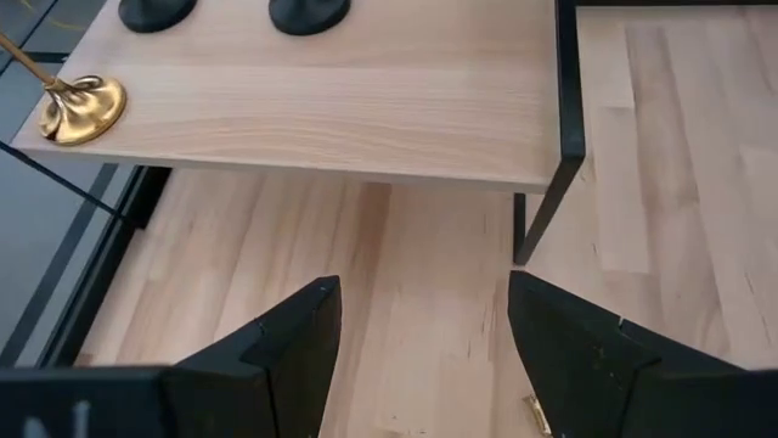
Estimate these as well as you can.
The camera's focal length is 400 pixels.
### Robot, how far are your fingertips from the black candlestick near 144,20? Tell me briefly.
I estimate 37.2 centimeters.

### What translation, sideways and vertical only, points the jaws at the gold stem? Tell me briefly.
It needs 25.6 centimeters left and 6.9 centimeters up.

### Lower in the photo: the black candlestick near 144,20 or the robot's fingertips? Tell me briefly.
In the photo, the robot's fingertips appear lower than the black candlestick near 144,20.

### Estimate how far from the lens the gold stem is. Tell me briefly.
25.9 centimeters or so.

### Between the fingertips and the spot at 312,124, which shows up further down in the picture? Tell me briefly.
In the picture, the fingertips appear further down.

